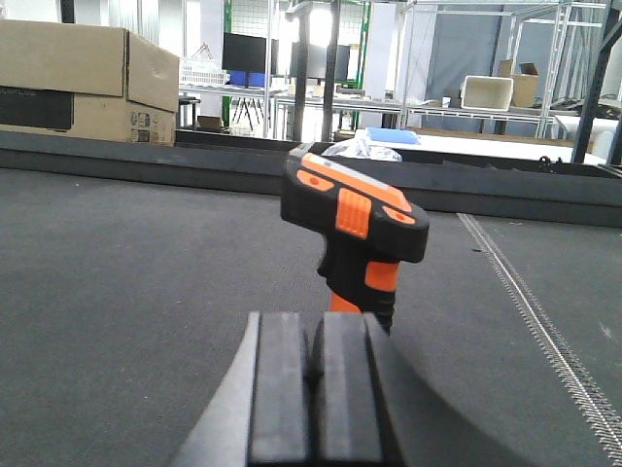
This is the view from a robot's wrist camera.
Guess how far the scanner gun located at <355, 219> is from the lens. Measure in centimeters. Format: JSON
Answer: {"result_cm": 29.9}
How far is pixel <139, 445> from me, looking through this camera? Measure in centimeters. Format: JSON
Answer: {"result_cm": 31.7}
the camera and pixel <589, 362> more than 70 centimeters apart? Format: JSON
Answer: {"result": false}
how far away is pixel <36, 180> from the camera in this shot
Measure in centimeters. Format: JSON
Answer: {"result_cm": 92.9}
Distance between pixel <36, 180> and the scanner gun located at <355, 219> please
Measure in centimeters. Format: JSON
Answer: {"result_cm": 84.5}
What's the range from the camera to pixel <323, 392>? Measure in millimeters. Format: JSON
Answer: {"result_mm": 88}
